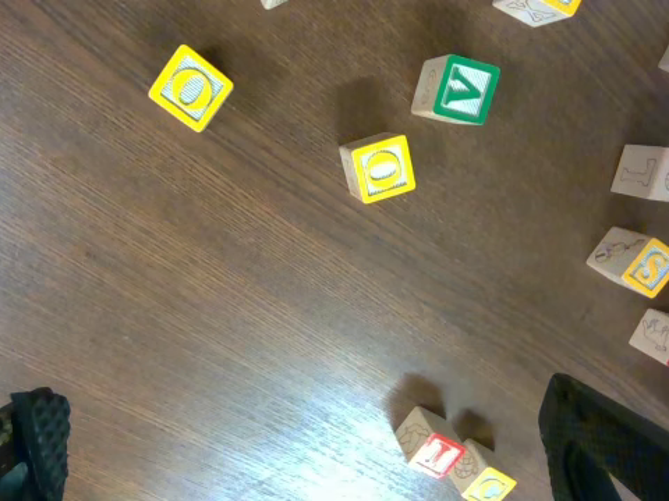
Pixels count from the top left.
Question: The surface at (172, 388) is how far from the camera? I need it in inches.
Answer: Roughly 11.4 inches

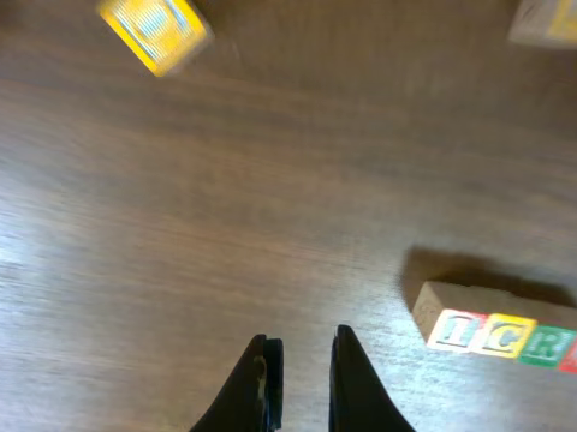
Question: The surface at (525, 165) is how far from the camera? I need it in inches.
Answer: Roughly 8.8 inches

